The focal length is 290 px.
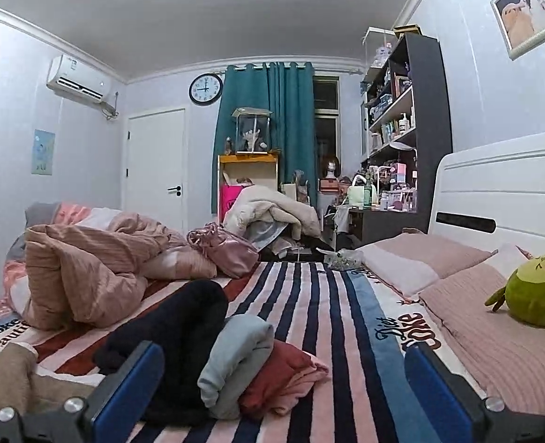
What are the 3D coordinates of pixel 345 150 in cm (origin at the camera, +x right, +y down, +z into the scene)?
(82.1, -82.8, 315.5)

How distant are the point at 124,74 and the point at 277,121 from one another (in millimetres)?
2193

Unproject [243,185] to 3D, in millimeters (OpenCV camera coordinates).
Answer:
(-309, -386, 3001)

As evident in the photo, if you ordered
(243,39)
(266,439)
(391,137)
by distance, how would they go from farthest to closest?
(243,39) → (391,137) → (266,439)

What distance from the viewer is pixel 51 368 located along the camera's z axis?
0.397 m

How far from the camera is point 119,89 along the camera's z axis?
315.8 centimetres

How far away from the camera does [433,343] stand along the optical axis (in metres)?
0.555

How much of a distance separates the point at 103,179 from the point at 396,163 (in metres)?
3.150

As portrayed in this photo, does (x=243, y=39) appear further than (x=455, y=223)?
Yes

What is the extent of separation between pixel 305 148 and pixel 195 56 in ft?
5.762

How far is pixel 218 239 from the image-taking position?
1139 millimetres

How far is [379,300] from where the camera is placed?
886 millimetres

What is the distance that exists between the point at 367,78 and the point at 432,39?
3.124 ft

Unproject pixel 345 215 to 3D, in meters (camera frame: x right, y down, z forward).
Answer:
(0.501, -0.044, 1.942)

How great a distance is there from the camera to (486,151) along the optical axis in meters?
0.981

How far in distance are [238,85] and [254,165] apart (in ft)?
3.393

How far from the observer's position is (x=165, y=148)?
331.6cm

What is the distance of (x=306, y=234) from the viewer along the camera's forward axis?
6.990 ft

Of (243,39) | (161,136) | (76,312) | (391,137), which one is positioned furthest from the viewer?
(161,136)

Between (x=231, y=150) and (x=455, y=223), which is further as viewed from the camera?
(x=231, y=150)

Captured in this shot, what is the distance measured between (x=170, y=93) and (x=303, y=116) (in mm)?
1721

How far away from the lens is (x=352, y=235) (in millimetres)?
1846

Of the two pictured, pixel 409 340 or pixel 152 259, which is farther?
pixel 152 259
